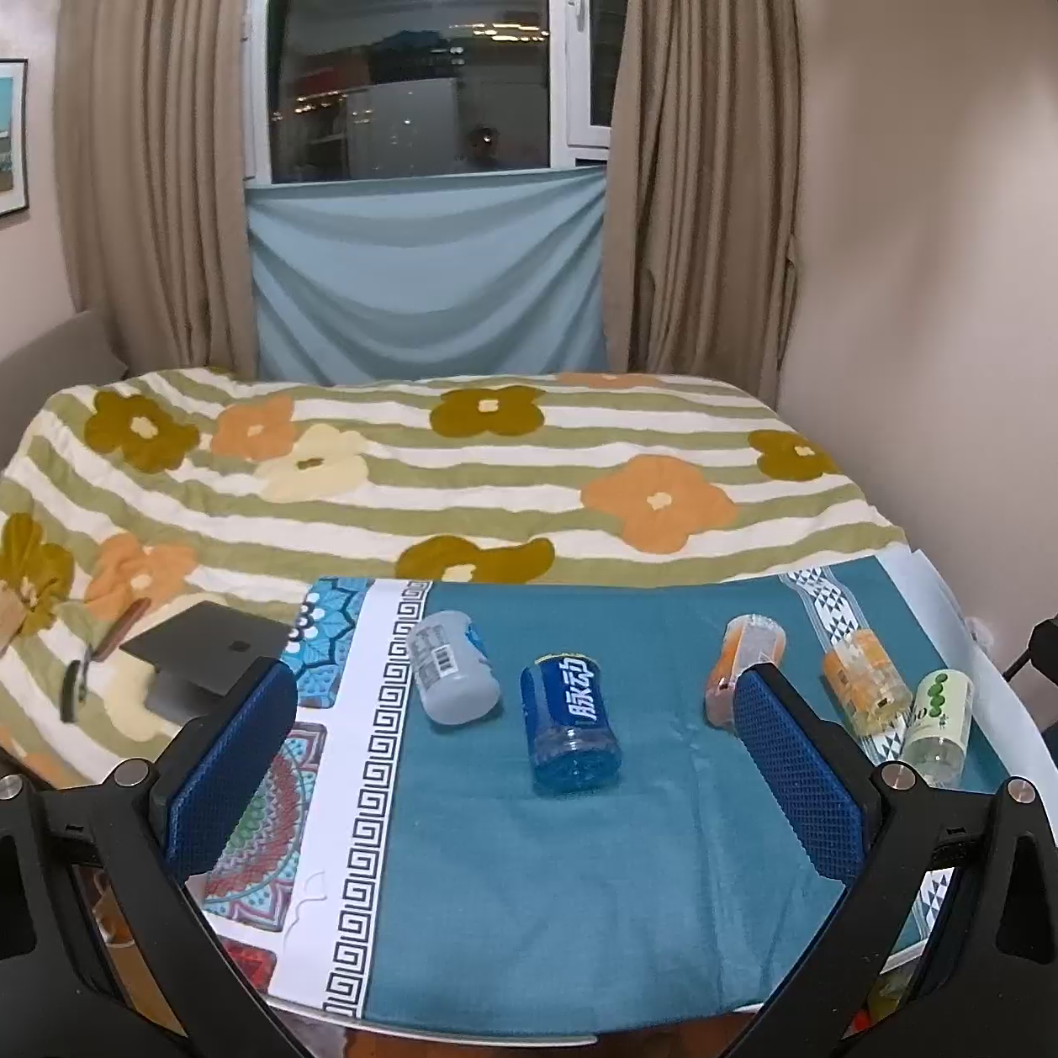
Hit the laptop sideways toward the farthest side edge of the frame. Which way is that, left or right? right
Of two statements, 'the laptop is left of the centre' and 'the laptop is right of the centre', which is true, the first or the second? the first
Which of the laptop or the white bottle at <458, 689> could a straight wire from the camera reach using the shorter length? the white bottle
